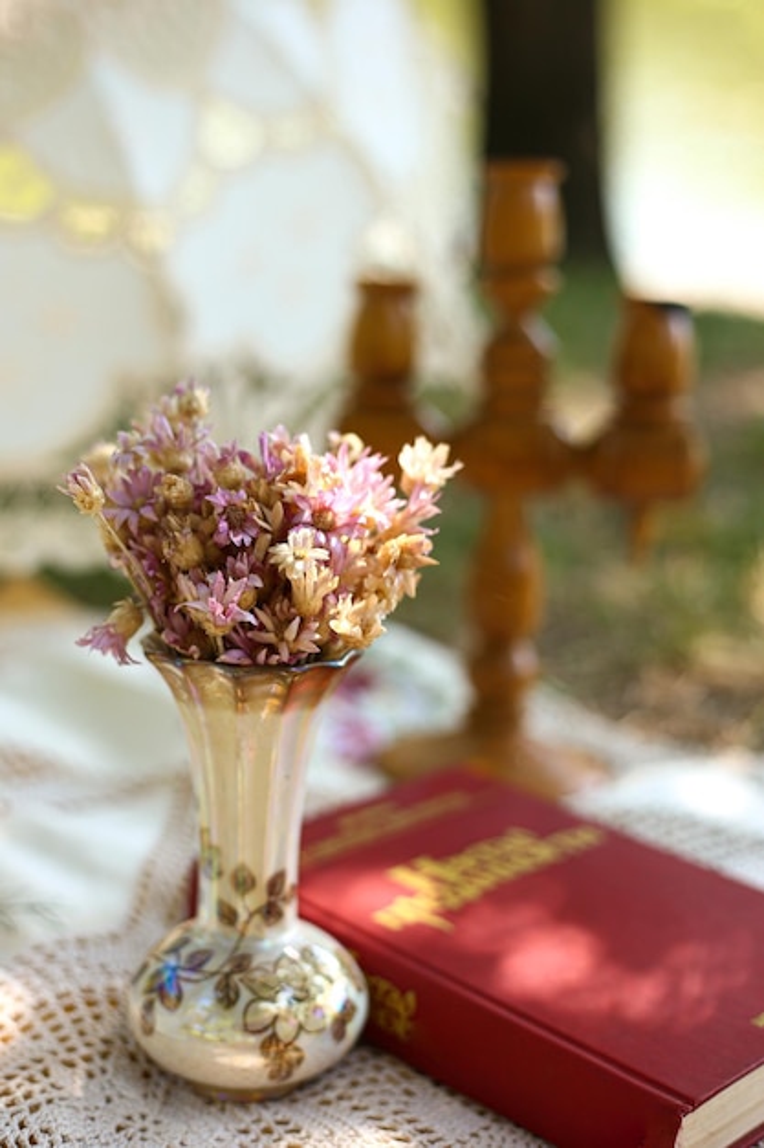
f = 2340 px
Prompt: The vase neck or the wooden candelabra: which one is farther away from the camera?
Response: the wooden candelabra

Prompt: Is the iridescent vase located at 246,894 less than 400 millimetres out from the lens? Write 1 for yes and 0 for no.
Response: 0

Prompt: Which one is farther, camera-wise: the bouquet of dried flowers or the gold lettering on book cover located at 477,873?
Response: the gold lettering on book cover

